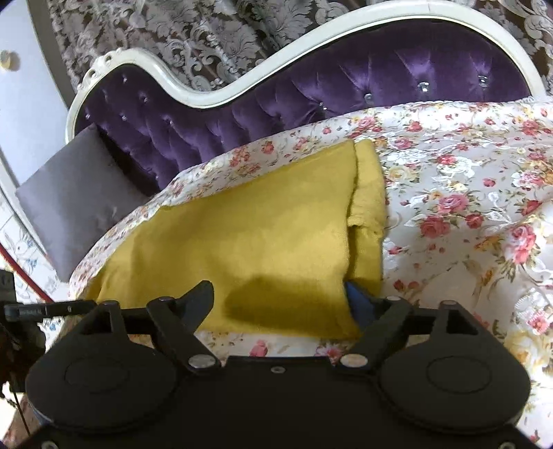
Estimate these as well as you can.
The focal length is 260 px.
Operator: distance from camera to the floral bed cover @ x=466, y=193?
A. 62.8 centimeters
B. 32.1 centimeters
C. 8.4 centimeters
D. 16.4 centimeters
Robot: D. 16.4 centimeters
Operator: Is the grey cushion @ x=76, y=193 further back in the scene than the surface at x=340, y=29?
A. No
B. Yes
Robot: B. Yes
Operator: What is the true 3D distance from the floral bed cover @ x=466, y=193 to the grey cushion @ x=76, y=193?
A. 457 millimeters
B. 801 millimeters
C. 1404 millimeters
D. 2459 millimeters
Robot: B. 801 millimeters
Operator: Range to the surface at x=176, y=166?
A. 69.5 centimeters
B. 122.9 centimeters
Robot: A. 69.5 centimeters
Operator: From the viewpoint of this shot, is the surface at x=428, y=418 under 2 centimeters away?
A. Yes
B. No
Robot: B. No
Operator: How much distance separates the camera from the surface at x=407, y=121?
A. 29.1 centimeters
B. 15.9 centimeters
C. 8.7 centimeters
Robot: A. 29.1 centimeters
